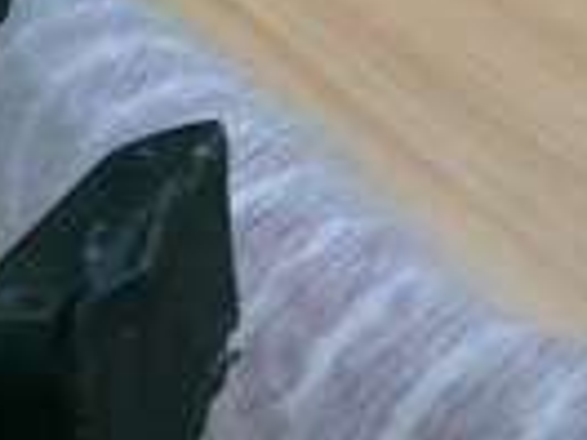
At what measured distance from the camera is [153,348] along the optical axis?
0.261ft

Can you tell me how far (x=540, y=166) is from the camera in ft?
1.172

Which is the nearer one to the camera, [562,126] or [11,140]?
[11,140]

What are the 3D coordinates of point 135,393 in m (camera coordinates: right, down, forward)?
(-0.011, 0.013, 0.077)

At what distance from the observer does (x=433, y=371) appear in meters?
0.118

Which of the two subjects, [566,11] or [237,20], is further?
[237,20]

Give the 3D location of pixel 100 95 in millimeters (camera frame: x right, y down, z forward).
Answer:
(-29, -19, 155)

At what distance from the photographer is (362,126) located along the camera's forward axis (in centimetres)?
38.8

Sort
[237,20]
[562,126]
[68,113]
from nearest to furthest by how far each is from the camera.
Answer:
1. [68,113]
2. [562,126]
3. [237,20]

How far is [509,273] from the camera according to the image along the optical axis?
1.104ft

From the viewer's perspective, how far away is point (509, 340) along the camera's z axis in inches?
4.81

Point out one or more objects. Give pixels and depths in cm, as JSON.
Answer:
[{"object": "cloth", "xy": [389, 371], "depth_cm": 11.9}]

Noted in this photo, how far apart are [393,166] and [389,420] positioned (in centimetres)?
26.2

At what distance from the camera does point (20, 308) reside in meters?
0.068

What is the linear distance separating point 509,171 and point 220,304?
11.04 inches

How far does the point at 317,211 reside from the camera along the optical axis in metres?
0.137

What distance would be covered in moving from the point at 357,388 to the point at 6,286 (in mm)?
58
